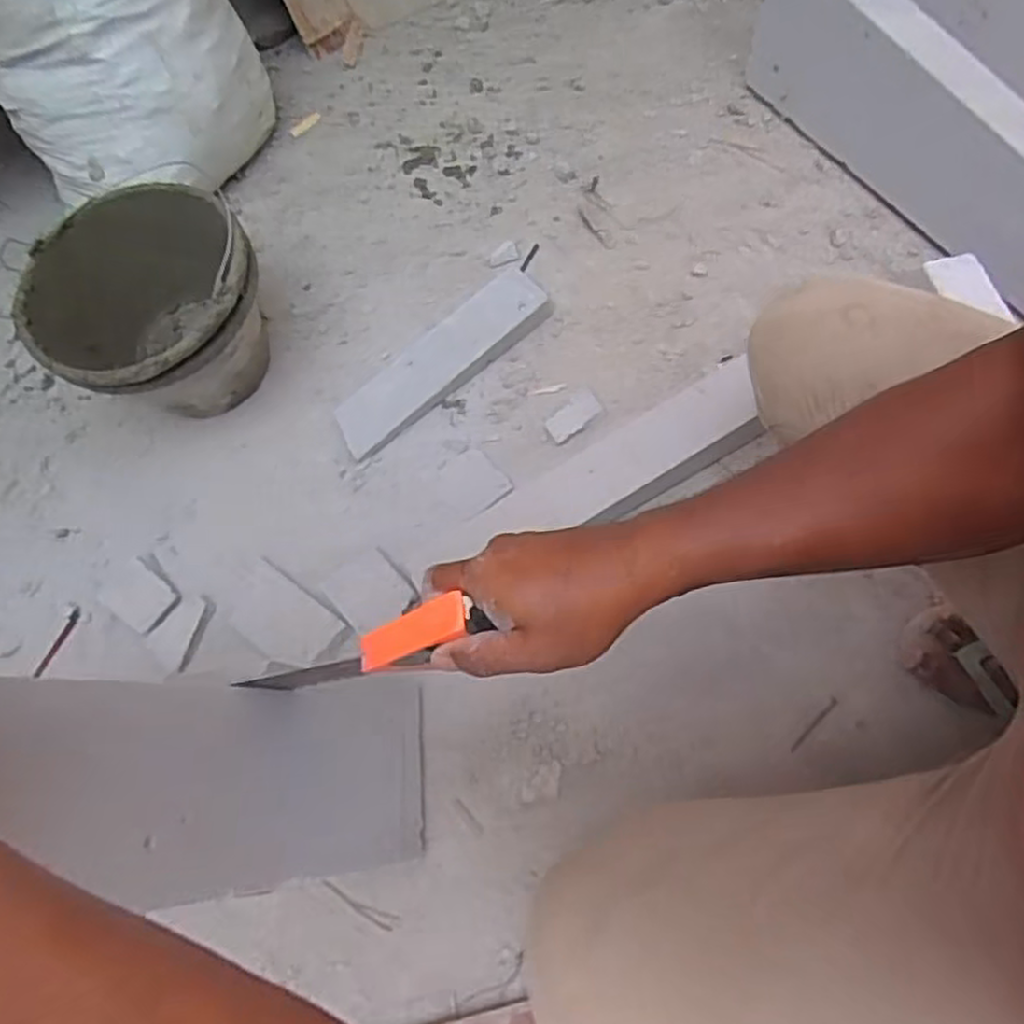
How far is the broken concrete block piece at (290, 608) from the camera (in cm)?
81.2
